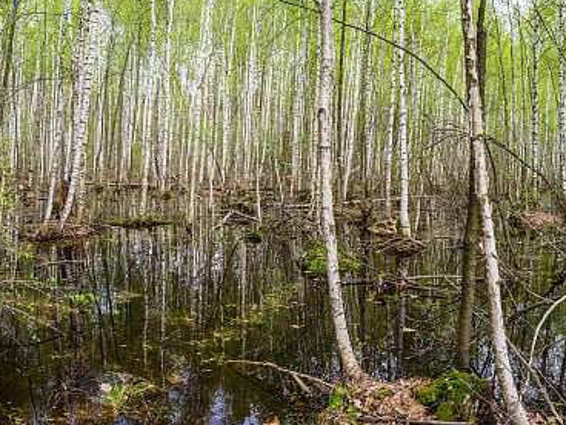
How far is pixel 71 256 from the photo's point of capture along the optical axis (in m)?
10.6

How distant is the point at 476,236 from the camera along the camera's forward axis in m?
4.20

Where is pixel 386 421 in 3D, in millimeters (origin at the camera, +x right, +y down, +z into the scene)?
(673, 1415, 4156)

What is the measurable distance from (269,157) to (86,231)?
8.10 metres

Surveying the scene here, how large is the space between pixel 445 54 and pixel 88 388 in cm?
2264

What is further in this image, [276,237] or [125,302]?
[276,237]

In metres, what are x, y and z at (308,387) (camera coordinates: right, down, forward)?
(0.20, 1.55, 5.31)

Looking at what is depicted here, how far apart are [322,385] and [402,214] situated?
27.0 ft

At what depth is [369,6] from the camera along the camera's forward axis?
52.6 feet

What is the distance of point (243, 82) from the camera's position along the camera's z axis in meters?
22.8

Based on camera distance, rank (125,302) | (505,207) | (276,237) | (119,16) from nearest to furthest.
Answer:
(505,207) → (125,302) → (276,237) → (119,16)

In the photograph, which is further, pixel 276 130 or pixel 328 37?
pixel 276 130

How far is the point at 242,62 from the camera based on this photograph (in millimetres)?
22381

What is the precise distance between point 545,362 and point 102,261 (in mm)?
7102

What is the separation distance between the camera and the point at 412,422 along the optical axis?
3961 mm

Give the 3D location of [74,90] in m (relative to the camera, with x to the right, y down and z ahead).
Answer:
(-4.77, -2.81, 12.61)

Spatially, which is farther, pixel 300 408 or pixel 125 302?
pixel 125 302

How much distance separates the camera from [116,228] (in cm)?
1374

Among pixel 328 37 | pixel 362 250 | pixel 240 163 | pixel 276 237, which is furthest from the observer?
pixel 240 163

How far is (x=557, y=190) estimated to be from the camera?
3.76 meters

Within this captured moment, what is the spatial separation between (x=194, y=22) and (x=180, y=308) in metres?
17.3

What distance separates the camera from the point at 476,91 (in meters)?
3.65

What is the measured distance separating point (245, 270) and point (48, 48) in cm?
1650
